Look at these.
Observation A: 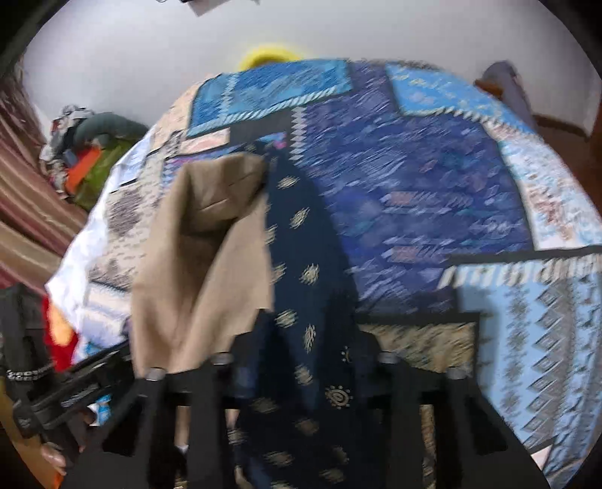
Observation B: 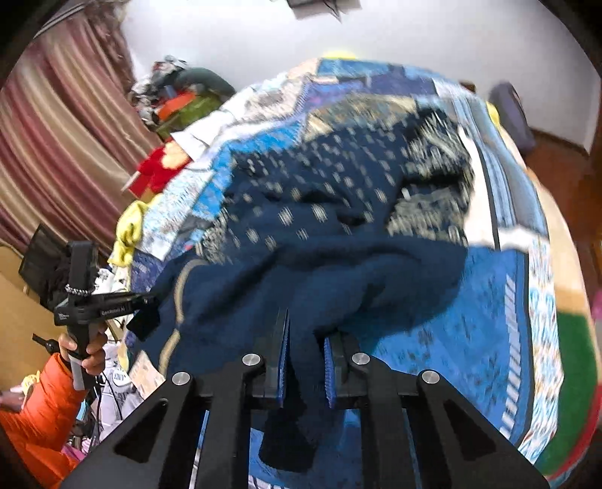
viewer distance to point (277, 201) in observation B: 24.9 cm
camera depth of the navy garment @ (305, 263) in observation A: 11.8 cm
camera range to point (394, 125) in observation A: 17.1 cm
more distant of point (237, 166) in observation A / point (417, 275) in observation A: point (237, 166) in observation A
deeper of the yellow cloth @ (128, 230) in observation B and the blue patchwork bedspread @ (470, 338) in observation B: the yellow cloth
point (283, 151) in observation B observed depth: 41.9 cm
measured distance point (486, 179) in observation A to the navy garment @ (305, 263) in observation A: 14.3 cm
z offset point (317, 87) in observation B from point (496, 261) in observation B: 46.0 cm
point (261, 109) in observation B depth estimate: 65.3 cm
